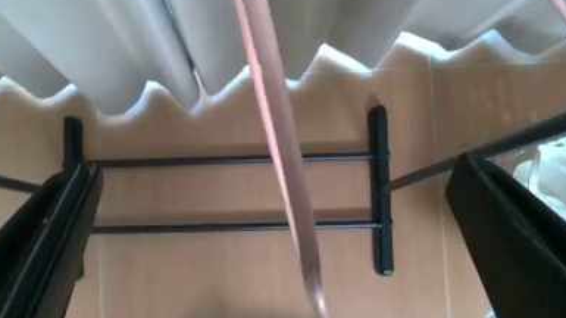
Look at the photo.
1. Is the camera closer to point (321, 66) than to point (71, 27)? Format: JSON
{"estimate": false}
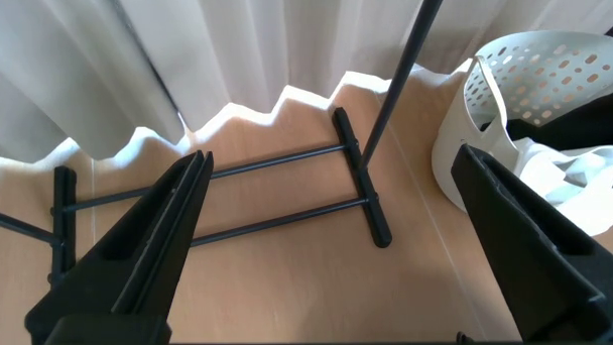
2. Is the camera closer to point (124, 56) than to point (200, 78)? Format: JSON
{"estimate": true}
